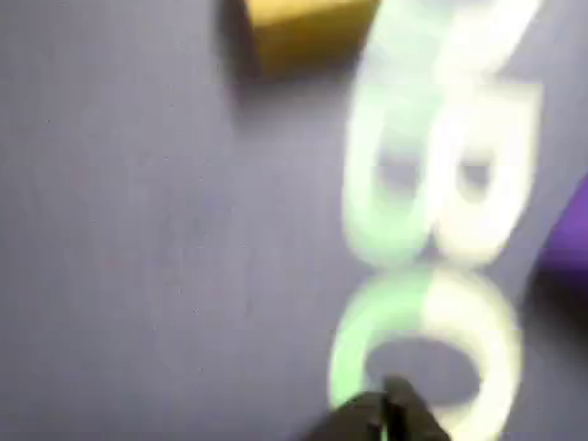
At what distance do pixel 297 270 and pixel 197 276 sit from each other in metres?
0.021

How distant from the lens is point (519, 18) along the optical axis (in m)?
0.097

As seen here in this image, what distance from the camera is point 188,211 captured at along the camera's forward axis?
3.69 inches

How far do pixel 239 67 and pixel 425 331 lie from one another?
0.070 meters

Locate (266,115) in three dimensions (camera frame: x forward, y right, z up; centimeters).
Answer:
(9.5, -0.6, 2.2)

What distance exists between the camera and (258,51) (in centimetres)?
8.7

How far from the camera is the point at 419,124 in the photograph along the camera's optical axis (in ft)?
0.316

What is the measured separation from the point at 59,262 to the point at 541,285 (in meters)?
0.104

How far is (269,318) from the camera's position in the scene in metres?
0.094

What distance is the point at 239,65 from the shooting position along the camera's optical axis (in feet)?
0.310

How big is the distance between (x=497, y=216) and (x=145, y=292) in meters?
0.078

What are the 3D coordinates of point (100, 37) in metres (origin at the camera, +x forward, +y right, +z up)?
(0.093, -0.039, 0.037)

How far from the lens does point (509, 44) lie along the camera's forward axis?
3.81 inches

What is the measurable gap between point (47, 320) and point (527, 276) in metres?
0.102

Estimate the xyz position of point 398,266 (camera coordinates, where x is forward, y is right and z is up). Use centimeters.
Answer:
(9.6, 2.3, -1.0)

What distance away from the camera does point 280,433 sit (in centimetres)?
9.5

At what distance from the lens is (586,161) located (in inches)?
3.86

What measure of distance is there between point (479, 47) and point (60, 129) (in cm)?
9.1
